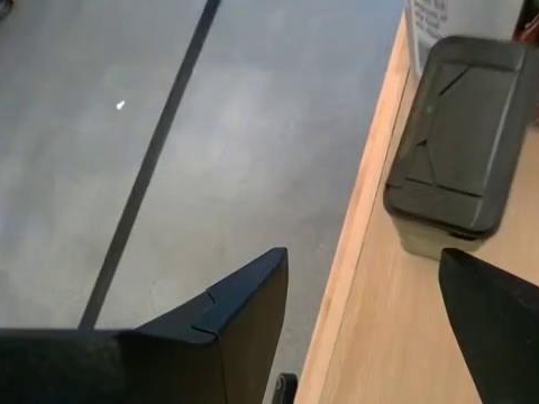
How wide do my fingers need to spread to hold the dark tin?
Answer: approximately 3 cm
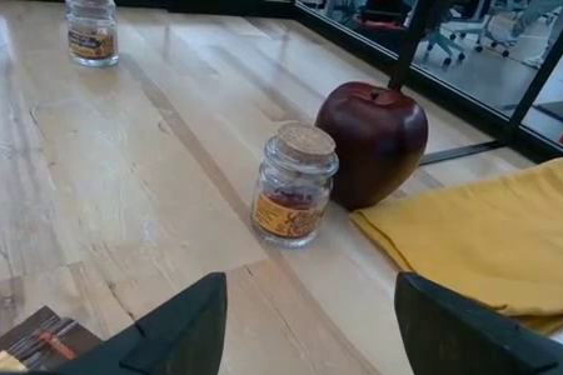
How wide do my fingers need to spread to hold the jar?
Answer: approximately 4 cm
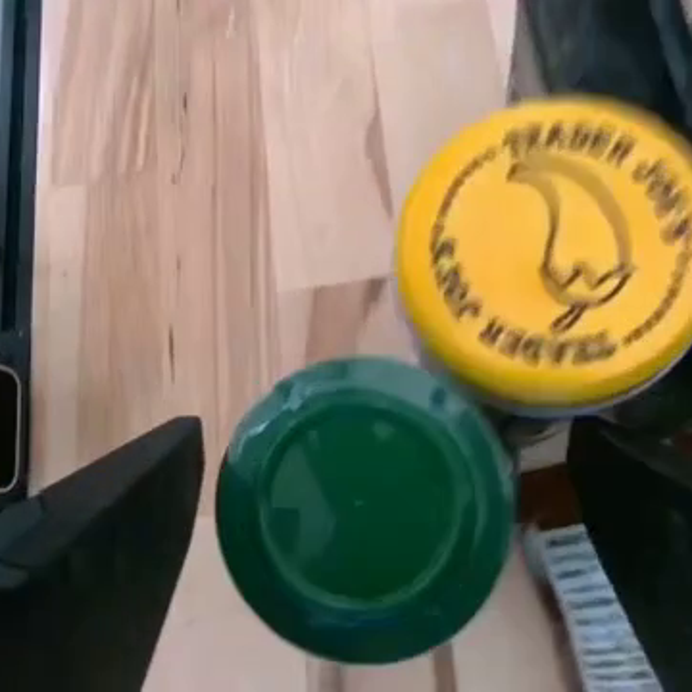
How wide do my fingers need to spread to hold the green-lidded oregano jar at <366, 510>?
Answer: approximately 4 cm
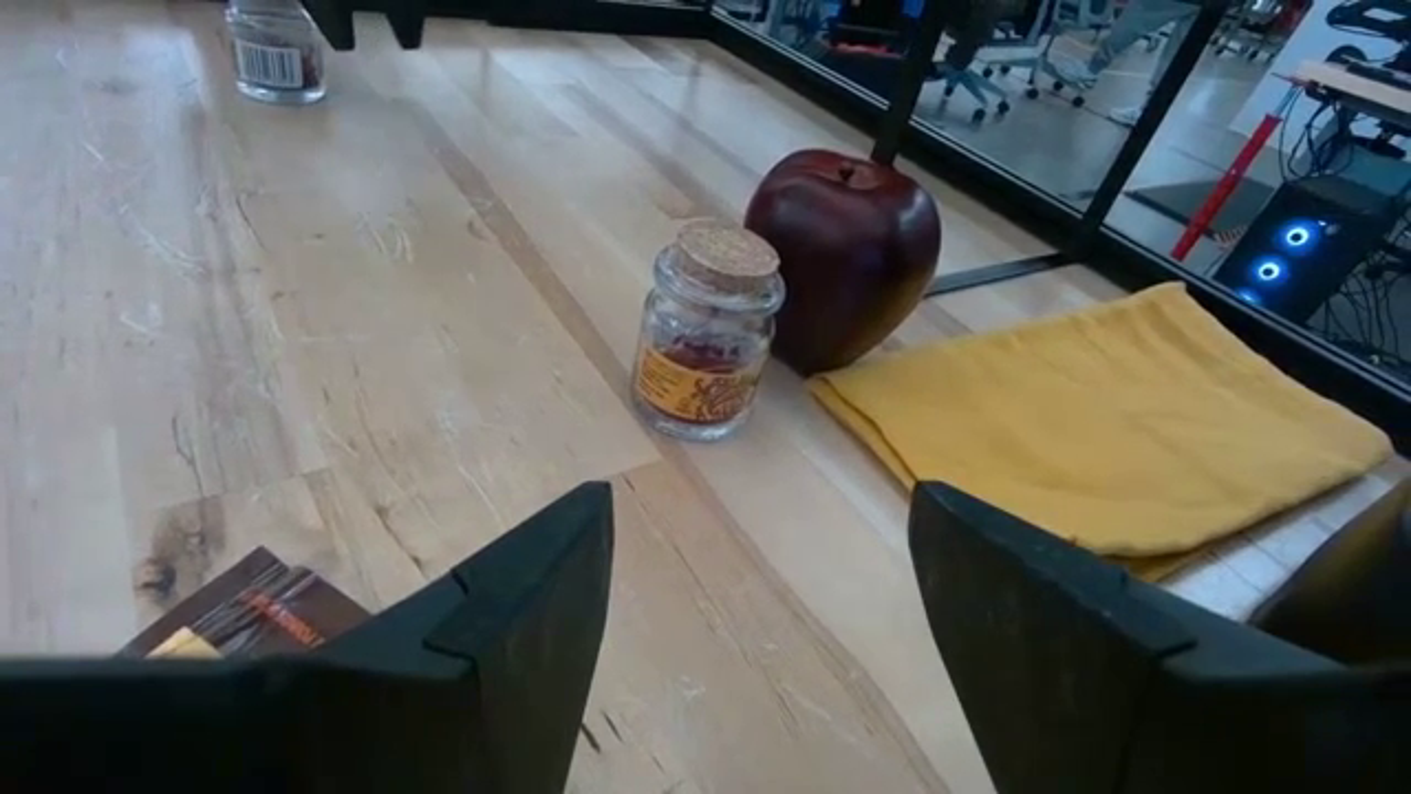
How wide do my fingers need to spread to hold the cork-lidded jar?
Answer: approximately 4 cm
